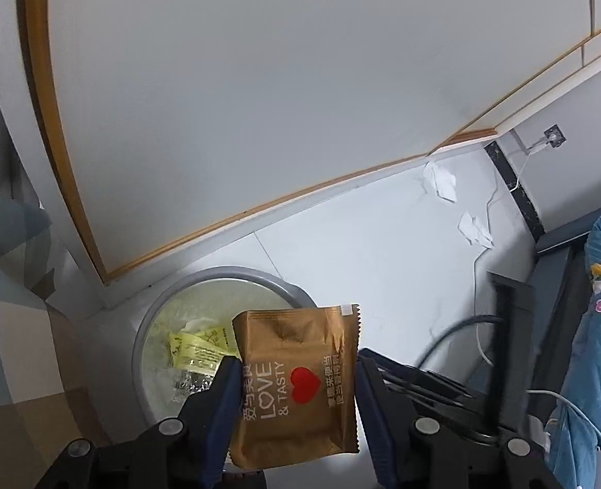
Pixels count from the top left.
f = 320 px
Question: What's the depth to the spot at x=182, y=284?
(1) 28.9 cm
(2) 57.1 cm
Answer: (1)

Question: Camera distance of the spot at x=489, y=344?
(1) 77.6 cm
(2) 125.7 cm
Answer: (1)

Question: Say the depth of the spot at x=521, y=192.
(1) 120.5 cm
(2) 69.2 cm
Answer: (1)

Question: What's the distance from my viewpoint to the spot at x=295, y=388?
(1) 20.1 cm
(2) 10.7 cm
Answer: (2)

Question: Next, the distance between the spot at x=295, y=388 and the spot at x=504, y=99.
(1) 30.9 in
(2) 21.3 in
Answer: (1)

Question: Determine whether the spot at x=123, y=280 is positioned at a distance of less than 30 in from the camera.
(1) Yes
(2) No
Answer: (1)

